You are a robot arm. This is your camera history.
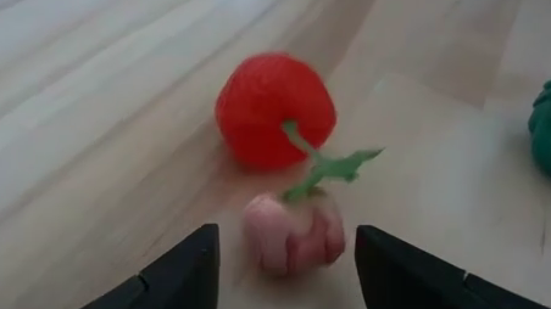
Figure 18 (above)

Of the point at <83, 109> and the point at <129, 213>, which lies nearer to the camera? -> the point at <129, 213>
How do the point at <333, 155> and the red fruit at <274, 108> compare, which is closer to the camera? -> the red fruit at <274, 108>
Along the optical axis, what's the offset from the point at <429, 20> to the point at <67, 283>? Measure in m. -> -0.128 meters
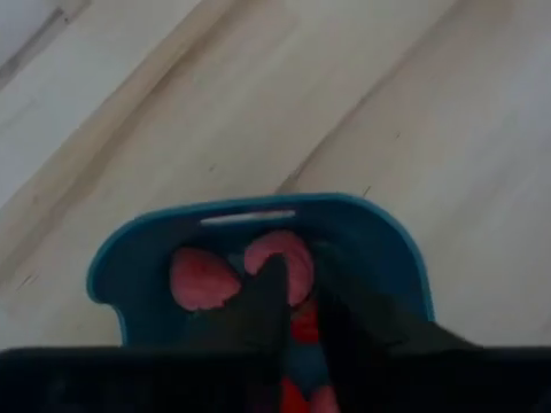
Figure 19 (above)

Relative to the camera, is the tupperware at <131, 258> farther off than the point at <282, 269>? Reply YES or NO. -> YES
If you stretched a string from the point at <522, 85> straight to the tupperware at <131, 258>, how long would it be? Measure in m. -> 0.190 meters
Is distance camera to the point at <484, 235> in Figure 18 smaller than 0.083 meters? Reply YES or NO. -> NO
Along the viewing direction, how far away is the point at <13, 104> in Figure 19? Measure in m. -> 0.181 meters
